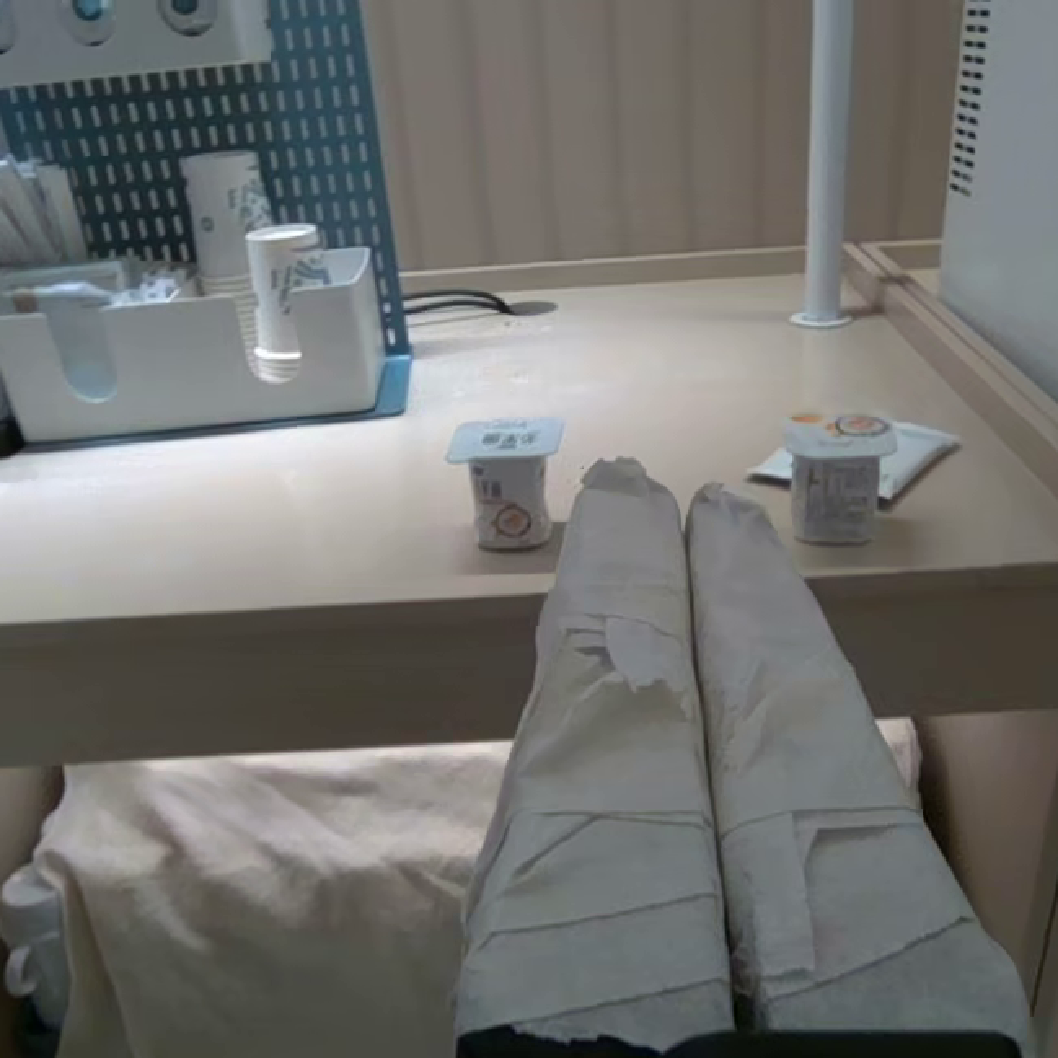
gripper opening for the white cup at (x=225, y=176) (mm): 61
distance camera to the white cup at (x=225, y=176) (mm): 813
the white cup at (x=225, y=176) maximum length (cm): 9.0
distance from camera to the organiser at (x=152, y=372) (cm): 80.7
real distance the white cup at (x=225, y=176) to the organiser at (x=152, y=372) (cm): 16.1
